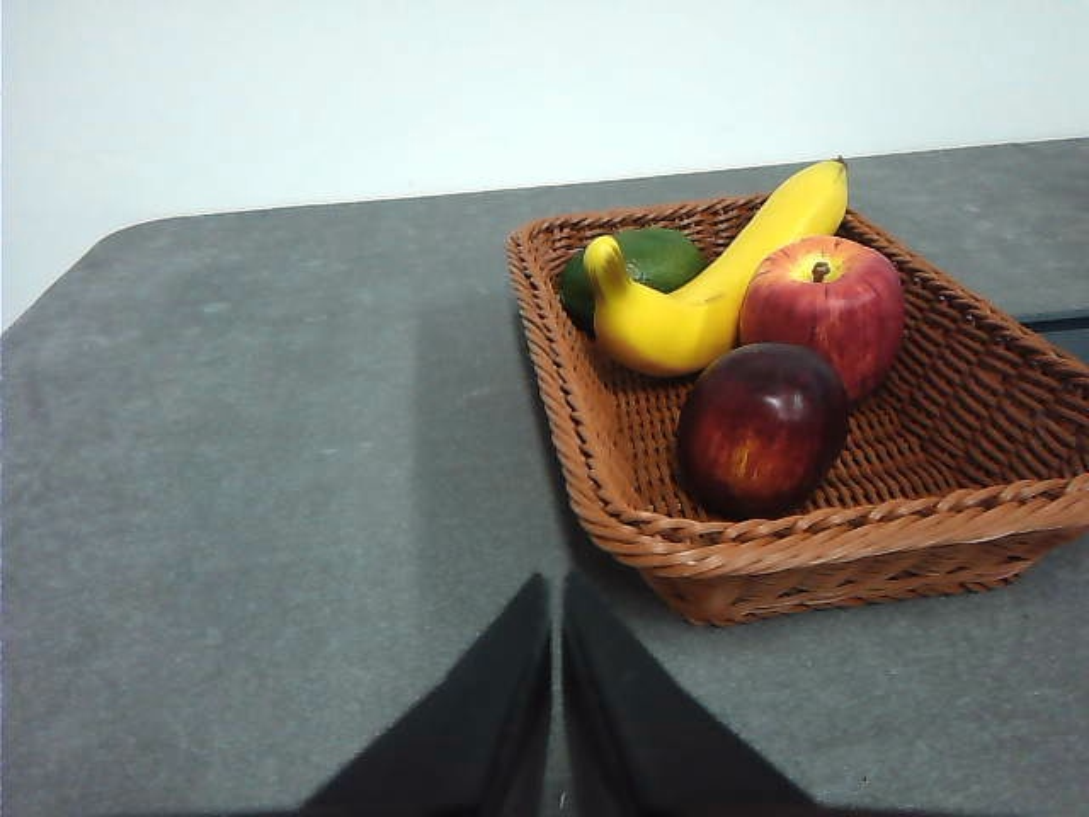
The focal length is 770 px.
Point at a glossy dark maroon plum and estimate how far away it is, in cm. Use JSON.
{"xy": [764, 428], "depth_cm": 26.7}
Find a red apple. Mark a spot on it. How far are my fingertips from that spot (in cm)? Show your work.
Where the fingertips would meet: pixel (563, 595), depth ~ 12.3 cm
Red apple: pixel (826, 307), depth ~ 31.8 cm
Forward = object depth - fingertip depth = 31.8 - 12.3 = 19.5 cm
Right of the fingertips ~ 10.9 cm
Down from the fingertips ~ -7.2 cm
Distance = sqrt(forward**2 + right**2 + down**2) = sqrt(19.5**2 + 10.9**2 + (-7.2)**2) = 23.5 cm
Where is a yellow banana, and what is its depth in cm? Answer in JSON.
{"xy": [724, 274], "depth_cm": 38.2}
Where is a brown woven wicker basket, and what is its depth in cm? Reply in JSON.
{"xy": [817, 545], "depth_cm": 21.3}
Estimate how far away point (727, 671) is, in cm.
25.1
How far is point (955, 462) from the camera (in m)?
0.316
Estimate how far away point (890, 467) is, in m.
0.322
